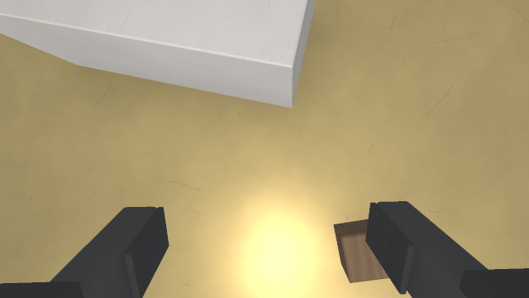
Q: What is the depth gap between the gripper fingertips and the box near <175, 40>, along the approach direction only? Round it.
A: Around 0.03 m forward.
